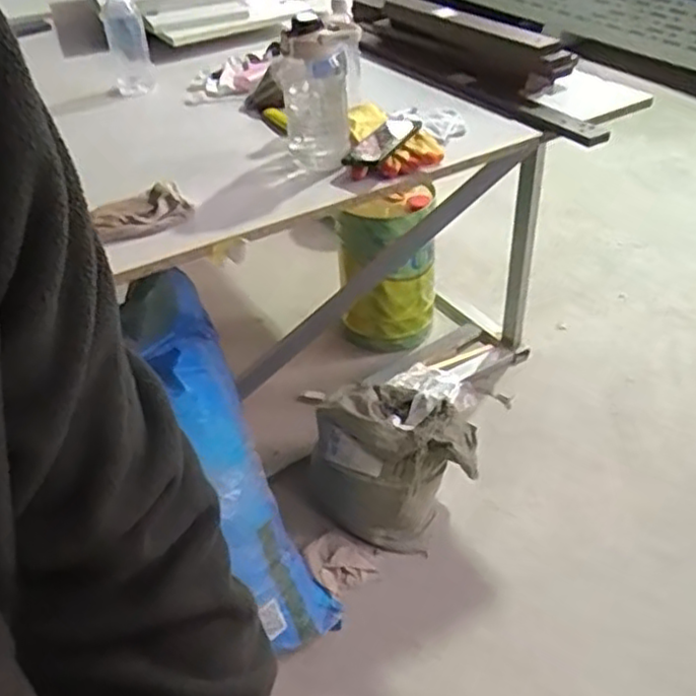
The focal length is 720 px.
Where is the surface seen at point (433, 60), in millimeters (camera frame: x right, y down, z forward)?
(202, -678, 1707)

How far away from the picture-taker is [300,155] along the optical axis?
1.262m

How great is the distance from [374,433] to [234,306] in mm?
982

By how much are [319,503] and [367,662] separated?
375 millimetres

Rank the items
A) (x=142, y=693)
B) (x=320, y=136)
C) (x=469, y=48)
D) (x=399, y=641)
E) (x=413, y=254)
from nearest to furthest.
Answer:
(x=142, y=693), (x=320, y=136), (x=399, y=641), (x=469, y=48), (x=413, y=254)

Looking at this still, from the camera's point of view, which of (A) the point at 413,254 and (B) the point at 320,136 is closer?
(B) the point at 320,136

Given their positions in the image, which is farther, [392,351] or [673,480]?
[392,351]

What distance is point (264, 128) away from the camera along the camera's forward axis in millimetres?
1456

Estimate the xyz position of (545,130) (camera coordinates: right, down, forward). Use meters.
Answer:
(0.363, -0.401, 1.334)

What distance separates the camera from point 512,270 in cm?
207.3

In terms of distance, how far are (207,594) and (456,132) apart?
3.750 feet

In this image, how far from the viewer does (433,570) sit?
5.001 feet

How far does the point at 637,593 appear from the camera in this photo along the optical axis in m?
1.471

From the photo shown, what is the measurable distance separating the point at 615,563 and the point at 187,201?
3.726ft

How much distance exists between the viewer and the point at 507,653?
1.387 meters

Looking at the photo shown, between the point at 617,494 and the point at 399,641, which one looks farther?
the point at 617,494

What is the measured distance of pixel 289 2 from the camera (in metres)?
2.194

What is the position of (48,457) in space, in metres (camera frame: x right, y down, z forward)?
(-0.109, 0.040, 0.263)

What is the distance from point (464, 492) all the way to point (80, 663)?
1.408m

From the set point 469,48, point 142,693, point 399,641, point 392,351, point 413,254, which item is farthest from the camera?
point 392,351

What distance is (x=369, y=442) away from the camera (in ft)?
4.952

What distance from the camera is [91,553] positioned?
0.314 meters

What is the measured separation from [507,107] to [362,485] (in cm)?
83.6
